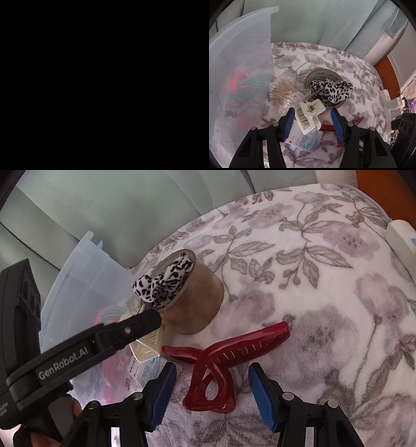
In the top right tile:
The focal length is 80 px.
### What's the camera's distance to the leopard-print scrunchie seen at (330, 89)?
Roughly 106mm.

### How distant is the point at (341, 62) from the point at (311, 64)?
They're about 114mm apart.

### How much distance lies between the leopard-print scrunchie seen at (330, 89) and the floral blanket seen at (345, 62), point to point?
Estimated: 210mm.

### Measure the straight-line distance from the brown tape roll seen at (312, 76) to the printed card seen at (304, 141).
About 119mm, straight-line.

### depth of the floral blanket seen at (345, 62)
The depth is 263mm.

### Is the brown tape roll seen at (312, 76) or is the point at (297, 113) the farther one from the camera?
The brown tape roll seen at (312, 76).

